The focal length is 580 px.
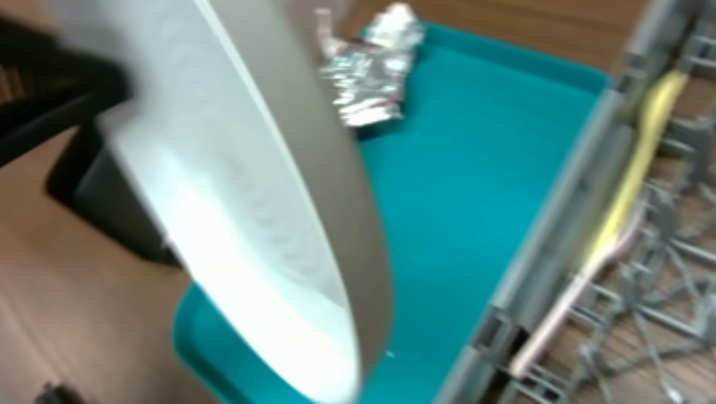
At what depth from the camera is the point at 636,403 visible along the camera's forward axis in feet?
1.21

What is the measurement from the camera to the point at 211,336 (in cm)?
57.7

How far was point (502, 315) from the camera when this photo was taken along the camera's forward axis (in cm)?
35.7

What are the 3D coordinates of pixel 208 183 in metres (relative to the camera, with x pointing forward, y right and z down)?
(0.248, -0.063, -0.008)

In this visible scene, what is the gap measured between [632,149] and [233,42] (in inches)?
14.33

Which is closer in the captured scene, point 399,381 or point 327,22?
point 399,381

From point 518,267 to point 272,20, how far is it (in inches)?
10.94

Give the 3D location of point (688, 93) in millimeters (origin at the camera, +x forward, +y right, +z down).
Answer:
(438, 255, -83)

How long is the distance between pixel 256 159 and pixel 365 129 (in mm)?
393

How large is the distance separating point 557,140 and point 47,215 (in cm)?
67.0

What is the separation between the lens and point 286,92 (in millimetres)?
112

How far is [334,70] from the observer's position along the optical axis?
22.34 inches

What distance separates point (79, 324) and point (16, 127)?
0.51 m

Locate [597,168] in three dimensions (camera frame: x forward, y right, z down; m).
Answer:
(0.382, 0.161, -0.022)

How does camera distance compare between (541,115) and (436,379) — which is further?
(541,115)

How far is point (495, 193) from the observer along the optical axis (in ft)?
1.61

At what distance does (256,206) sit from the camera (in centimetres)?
22.4

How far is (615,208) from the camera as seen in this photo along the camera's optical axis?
1.311 ft

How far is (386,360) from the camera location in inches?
18.66

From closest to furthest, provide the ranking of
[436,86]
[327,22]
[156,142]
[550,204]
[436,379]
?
[156,142]
[550,204]
[436,379]
[436,86]
[327,22]

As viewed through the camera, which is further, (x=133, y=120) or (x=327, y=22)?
(x=327, y=22)

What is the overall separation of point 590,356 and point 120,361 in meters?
0.48

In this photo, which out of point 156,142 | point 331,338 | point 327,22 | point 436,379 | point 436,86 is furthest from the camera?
point 327,22
